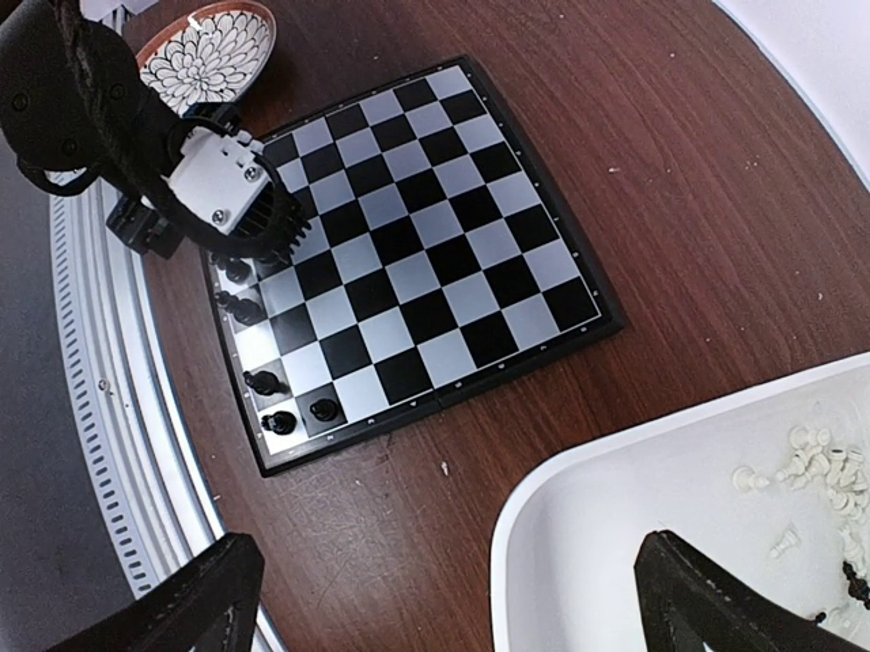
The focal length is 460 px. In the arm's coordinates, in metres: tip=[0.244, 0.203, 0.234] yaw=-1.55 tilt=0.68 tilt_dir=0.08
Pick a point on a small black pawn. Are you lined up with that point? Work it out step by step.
Small black pawn: at (282, 421)
Spot straight below the gripper: (466, 483)
Offset right in the picture ~ -0.126 m
Offset up in the picture ~ 0.043 m
Picture right, in the arm's axes = (cos(yaw), sin(yaw)) = (cos(-1.55), sin(-1.55)) = (0.021, -1.000)
Picture up, in the arm's axes = (-sin(yaw), cos(yaw)) = (1.000, 0.021)
Move = offset right * picture right + offset up * picture up = -0.126 * (0.021, -1.000) + 0.043 * (1.000, 0.021) = (0.040, 0.127) m
Target = tip + move = (0.244, 0.203) + (0.040, 0.127) = (0.284, 0.330) m
Length of the move = sqrt(0.040**2 + 0.127**2) = 0.133 m
Lined up (within 0.02 m)? 0.133 >= 0.02, so no
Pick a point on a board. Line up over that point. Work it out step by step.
Board: at (442, 277)
Spot straight below the gripper: (466, 483)
Offset right in the picture ~ -0.012 m
Offset up in the picture ~ 0.143 m
Picture right, in the arm's axes = (cos(yaw), sin(yaw)) = (cos(-1.55), sin(-1.55)) = (0.021, -1.000)
Picture up, in the arm's axes = (-sin(yaw), cos(yaw)) = (1.000, 0.021)
Move = offset right * picture right + offset up * picture up = -0.012 * (0.021, -1.000) + 0.143 * (1.000, 0.021) = (0.143, 0.015) m
Target = tip + move = (0.244, 0.203) + (0.143, 0.015) = (0.387, 0.218) m
Length of the move = sqrt(0.143**2 + 0.015**2) = 0.144 m
Lined up before the move (within 0.02 m)? 0.144 >= 0.02, so no
